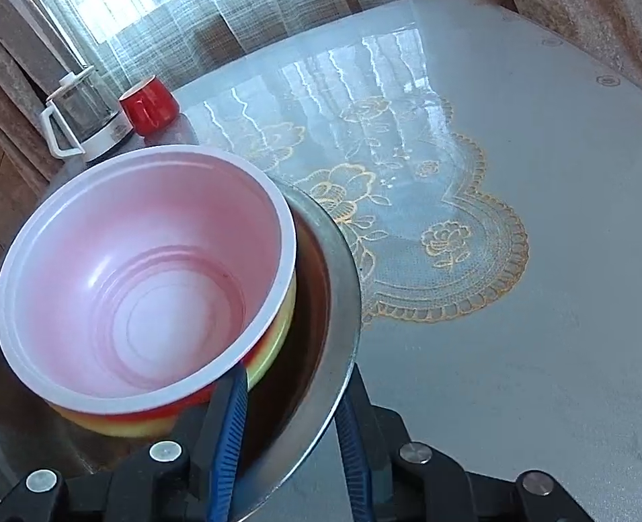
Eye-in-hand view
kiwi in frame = No
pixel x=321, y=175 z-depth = 36 centimetres
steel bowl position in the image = x=339, y=331
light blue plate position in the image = Can't see any light blue plate
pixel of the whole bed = No whole bed visible
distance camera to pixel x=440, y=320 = 22 centimetres
